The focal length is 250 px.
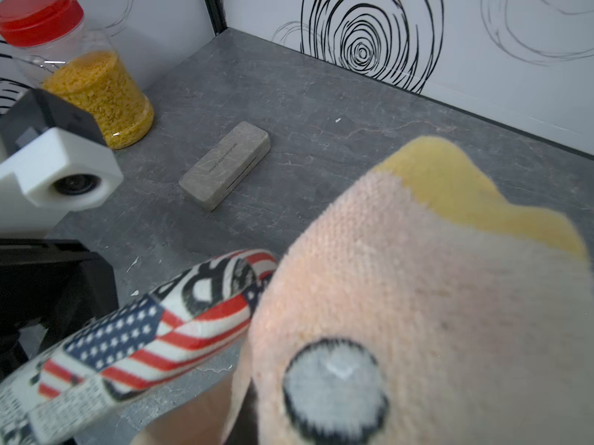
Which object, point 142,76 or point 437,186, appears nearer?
point 437,186

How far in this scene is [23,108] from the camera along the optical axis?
11.4cm

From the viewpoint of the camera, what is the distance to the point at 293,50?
603mm

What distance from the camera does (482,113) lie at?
0.477 meters

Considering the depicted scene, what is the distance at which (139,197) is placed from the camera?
0.428m

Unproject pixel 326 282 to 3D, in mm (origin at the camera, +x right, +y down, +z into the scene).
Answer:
(7, 14, 63)

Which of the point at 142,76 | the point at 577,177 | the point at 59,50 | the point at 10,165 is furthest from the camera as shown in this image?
the point at 142,76

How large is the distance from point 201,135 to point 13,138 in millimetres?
397

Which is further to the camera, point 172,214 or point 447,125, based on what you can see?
point 447,125

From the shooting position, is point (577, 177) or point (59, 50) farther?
point (577, 177)

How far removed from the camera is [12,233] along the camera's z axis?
13.8 centimetres

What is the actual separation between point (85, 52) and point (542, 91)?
72.7 cm

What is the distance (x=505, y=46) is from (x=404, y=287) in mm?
535

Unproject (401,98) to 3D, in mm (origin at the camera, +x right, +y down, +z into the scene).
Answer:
(204, -229, 494)

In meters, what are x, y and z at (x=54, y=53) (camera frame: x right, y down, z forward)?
(-0.351, -0.227, 0.350)

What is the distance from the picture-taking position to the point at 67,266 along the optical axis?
155mm

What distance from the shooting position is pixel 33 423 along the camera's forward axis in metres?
0.083

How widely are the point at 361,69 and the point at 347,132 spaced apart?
20.3 cm

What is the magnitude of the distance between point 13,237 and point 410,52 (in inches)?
23.92

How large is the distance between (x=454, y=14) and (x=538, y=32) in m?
0.119

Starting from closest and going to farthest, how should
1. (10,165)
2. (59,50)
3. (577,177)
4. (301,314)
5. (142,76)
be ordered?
(301,314) → (10,165) → (59,50) → (577,177) → (142,76)

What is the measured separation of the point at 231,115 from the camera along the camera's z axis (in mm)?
508

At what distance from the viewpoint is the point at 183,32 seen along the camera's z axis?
63.7 cm
